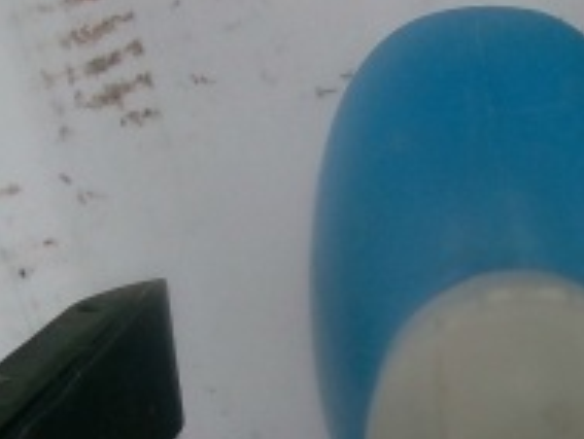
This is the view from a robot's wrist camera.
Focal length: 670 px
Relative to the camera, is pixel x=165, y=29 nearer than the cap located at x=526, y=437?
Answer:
Nope
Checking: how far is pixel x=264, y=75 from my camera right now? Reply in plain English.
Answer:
Measured from the camera, pixel x=264, y=75 is 24.9 cm away.
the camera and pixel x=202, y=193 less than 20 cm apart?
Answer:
Nope
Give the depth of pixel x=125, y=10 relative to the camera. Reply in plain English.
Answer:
From where the picture was taken, pixel x=125, y=10 is about 25.5 cm away.
